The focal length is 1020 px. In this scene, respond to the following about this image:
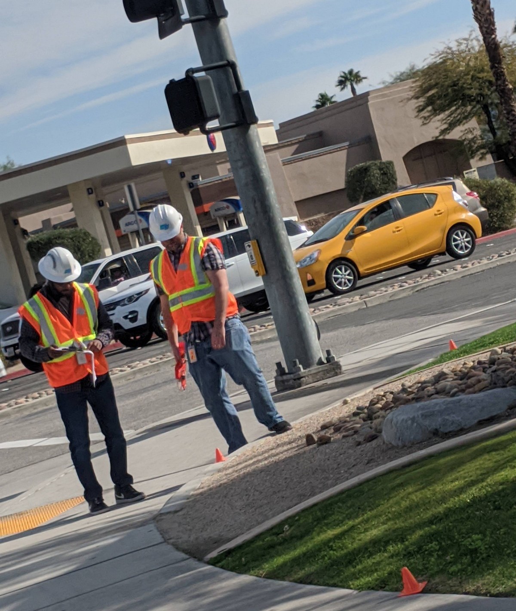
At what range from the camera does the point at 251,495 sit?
6.16 m

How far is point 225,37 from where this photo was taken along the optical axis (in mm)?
9547

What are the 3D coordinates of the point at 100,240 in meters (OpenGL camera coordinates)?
(-5.22, 2.17, -33.78)

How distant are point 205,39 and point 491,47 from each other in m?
16.5

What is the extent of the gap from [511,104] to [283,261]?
1755 centimetres

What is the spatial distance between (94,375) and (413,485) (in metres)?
2.97

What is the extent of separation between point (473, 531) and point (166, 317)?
404 centimetres

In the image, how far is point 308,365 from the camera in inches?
401

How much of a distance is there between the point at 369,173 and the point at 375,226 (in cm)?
2264

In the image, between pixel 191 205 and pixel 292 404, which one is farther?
pixel 191 205

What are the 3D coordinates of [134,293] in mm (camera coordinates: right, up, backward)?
(-2433, 229, -20125)

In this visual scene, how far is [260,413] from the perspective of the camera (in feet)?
25.4

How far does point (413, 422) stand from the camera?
5.89m

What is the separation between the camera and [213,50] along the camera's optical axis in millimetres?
9484

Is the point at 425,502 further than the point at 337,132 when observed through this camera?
No

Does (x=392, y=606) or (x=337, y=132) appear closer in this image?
(x=392, y=606)

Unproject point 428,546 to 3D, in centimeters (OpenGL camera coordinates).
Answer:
(70, -99, -416)

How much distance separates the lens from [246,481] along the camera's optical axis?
6469mm

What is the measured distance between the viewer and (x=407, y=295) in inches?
699

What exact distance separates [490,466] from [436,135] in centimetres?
4570

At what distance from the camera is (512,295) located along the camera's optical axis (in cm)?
1410

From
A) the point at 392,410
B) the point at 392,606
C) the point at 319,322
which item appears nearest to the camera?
the point at 392,606

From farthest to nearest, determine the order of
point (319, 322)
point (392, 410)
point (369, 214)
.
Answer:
point (369, 214) > point (319, 322) > point (392, 410)
